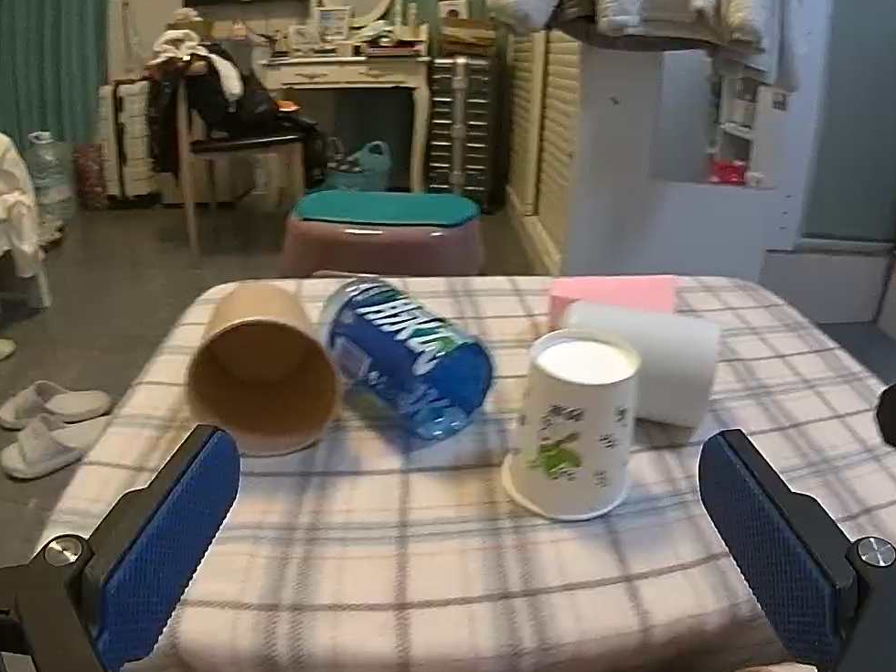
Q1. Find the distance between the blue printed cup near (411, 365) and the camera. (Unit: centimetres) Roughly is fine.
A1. around 30 centimetres

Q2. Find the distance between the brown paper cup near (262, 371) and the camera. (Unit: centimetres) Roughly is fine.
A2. around 36 centimetres

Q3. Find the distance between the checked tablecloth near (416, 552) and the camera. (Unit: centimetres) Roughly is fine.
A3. around 25 centimetres

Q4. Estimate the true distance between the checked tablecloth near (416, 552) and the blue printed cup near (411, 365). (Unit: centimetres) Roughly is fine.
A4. around 10 centimetres

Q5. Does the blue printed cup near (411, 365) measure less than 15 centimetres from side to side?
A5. yep

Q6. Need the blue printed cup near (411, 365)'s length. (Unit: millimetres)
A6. around 114 millimetres

